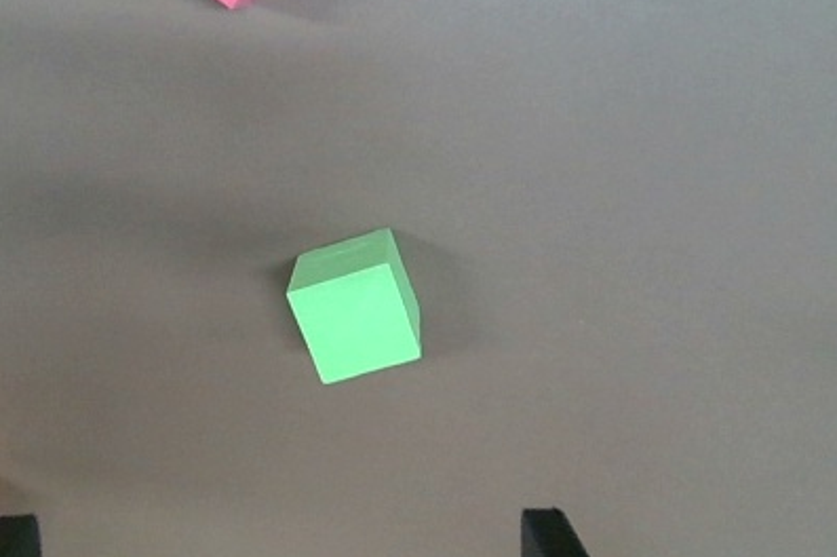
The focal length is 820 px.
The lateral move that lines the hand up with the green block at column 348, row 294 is 1.9 centimetres right.
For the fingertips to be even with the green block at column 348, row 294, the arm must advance 28.2 centimetres.
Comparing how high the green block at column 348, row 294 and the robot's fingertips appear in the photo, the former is higher.
